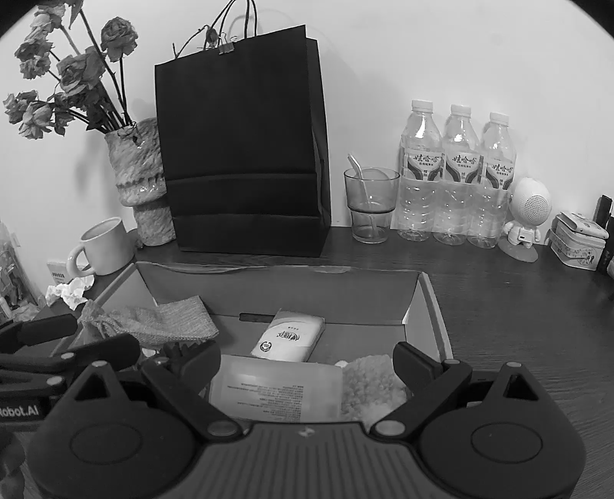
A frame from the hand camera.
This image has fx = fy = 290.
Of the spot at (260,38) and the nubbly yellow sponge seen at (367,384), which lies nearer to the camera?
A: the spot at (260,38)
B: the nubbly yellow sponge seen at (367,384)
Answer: B
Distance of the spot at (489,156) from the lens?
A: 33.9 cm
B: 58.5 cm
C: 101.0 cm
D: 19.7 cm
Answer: A
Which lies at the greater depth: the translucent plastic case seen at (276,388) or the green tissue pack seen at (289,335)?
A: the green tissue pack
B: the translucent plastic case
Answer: A
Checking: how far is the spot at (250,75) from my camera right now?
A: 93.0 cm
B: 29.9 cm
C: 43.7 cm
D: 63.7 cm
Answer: B
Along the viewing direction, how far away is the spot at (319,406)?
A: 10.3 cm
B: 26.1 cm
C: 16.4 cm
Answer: C
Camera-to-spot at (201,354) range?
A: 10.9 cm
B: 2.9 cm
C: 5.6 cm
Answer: A
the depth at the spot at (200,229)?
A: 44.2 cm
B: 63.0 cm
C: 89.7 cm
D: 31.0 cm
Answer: A
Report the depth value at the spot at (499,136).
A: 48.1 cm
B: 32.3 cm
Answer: B
